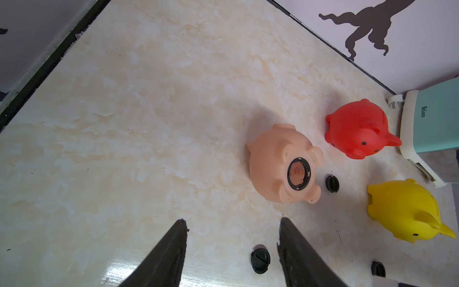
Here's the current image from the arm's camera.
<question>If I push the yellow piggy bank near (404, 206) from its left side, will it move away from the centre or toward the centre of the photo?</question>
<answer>Away from the centre</answer>
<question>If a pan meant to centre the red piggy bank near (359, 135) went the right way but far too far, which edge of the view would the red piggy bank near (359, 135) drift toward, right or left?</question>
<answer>Left</answer>
